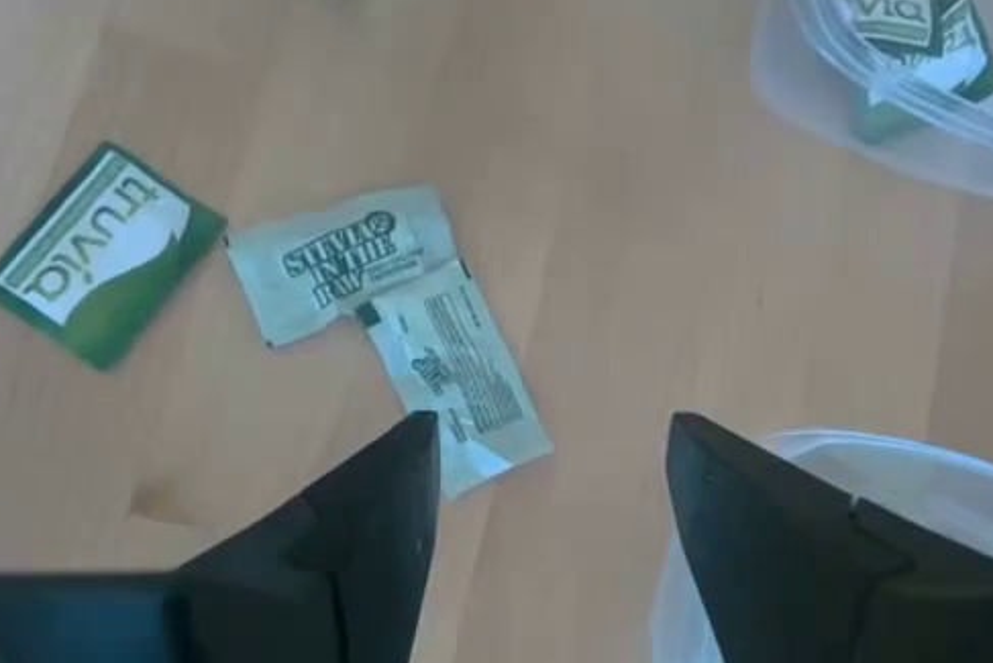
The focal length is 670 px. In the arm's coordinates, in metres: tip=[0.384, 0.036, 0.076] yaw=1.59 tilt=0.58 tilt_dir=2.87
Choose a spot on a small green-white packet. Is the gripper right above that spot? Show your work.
Small green-white packet: pixel (119, 235)
Going straight down, the gripper lands at: (473, 471)
Error right in the picture ≈ -0.099 m
Error up in the picture ≈ 0.063 m
Picture right, in the arm's axes = (cos(yaw), sin(yaw)) = (cos(1.59), sin(1.59)) = (-0.019, 1.000)
Picture up, in the arm's axes = (-sin(yaw), cos(yaw)) = (-1.000, -0.019)
Move = error right * picture right + error up * picture up = -0.099 * (-0.019, 1.000) + 0.063 * (-1.000, -0.019) = (-0.061, -0.100) m
Target = tip + move = (0.384, 0.036) + (-0.061, -0.100) = (0.323, -0.064) m
Length of the move = sqrt((-0.061)^2 + (-0.100)^2) = 0.117 m
Lined up (within 0.02 m)? 0.117 >= 0.02, so no
